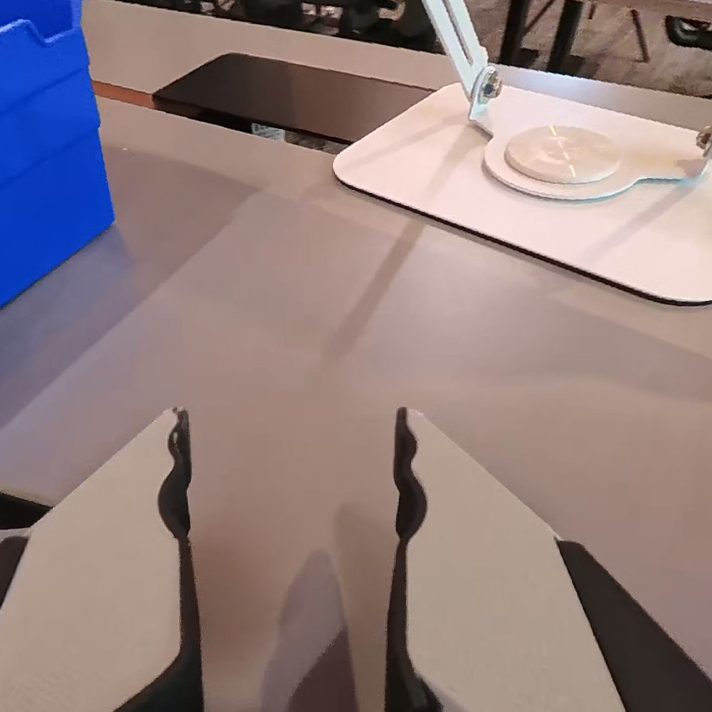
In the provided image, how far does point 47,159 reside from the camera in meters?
0.28

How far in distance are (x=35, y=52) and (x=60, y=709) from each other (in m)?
0.28

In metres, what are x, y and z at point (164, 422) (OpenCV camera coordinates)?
(-0.042, 0.015, 0.122)

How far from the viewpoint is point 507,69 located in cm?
49.9

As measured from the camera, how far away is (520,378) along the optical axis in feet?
0.83

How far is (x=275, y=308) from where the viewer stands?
0.28 metres

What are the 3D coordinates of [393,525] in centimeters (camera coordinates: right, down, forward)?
(1.2, 5.9, 19.7)

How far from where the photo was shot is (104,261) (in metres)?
0.31

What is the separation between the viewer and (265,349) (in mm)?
263

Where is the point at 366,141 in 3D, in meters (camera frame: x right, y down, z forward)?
(0.002, -0.129, 0.402)

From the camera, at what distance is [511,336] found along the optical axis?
27.3 cm

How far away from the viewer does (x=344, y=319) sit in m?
0.28

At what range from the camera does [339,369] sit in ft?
0.84
